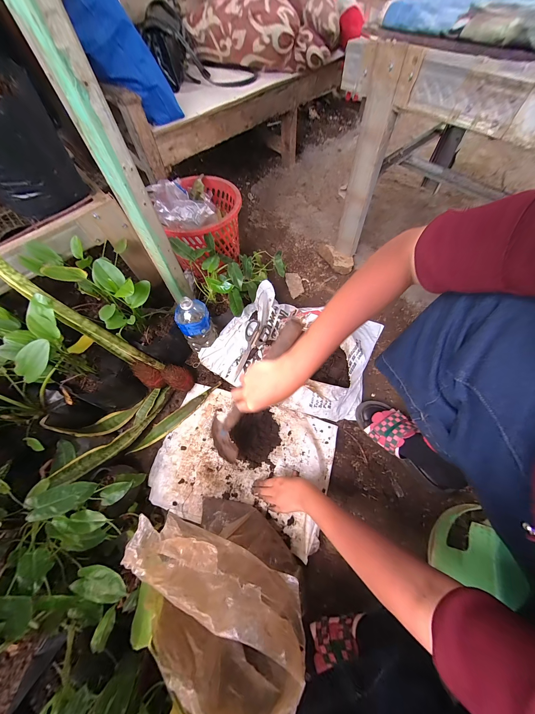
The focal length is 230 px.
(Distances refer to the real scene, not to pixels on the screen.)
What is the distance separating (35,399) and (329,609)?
0.83 m

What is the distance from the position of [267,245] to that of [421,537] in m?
1.09

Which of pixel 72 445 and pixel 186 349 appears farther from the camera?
pixel 186 349

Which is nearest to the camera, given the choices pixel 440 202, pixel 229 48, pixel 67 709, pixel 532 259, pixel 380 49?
pixel 532 259

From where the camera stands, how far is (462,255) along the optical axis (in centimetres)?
24.2

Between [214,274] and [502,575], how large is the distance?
84.4 cm

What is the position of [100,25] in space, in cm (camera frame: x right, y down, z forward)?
(-41.1, -81.7, 57.9)

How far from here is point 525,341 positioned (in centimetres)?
23.7

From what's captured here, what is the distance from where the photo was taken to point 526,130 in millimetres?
407

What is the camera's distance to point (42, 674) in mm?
425

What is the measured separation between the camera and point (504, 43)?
399 mm

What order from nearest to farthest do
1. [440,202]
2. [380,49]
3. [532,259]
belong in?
1. [532,259]
2. [380,49]
3. [440,202]

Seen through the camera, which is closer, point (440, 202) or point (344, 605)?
point (344, 605)

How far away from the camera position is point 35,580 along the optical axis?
382mm

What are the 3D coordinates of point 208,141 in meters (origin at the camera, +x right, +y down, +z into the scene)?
(-0.222, -0.814, 0.886)

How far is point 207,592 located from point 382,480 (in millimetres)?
459

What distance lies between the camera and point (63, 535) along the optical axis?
1.359ft

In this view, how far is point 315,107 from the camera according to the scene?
1557 millimetres

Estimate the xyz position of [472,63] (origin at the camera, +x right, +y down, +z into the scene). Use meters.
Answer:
(0.368, -0.526, 0.422)

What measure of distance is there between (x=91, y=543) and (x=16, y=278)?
0.53 m

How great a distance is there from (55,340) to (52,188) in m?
0.35

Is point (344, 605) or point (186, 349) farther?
point (186, 349)

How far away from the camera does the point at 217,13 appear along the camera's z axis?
0.86 meters
